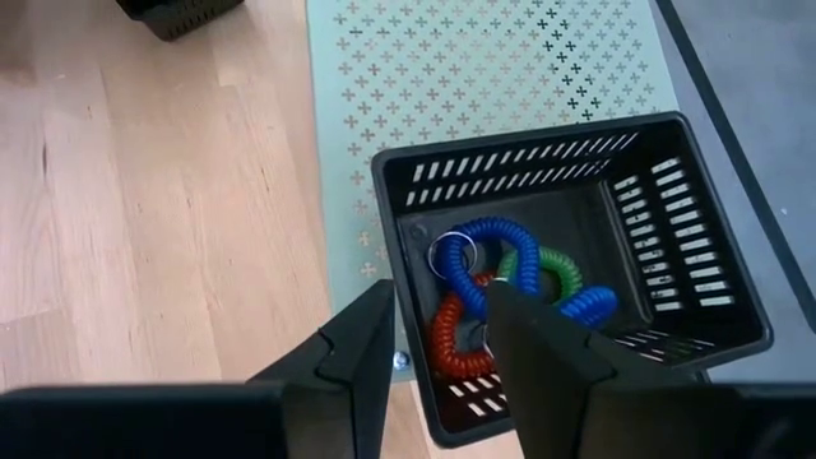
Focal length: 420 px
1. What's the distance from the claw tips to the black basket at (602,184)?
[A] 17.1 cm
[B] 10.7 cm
[A] 17.1 cm
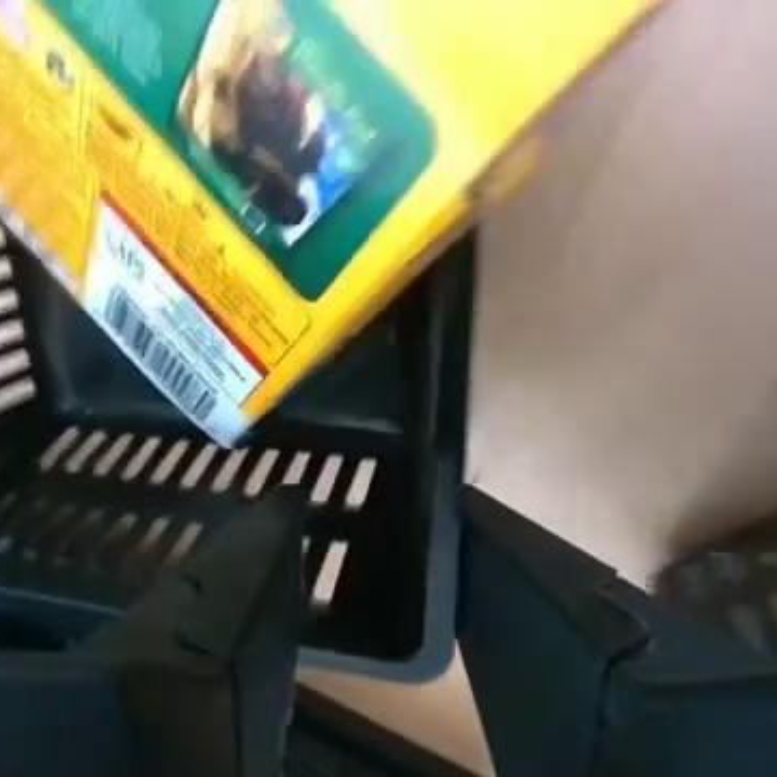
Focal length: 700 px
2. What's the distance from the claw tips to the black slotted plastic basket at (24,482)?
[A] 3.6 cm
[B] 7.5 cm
[B] 7.5 cm
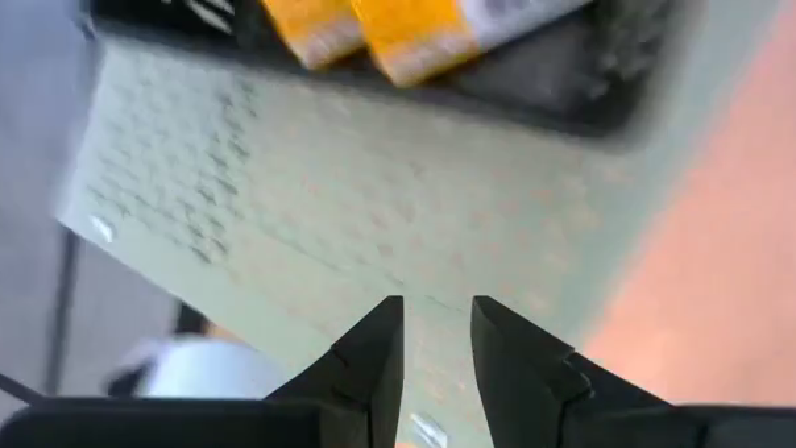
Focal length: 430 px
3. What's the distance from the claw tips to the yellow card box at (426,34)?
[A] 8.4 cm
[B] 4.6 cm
[A] 8.4 cm
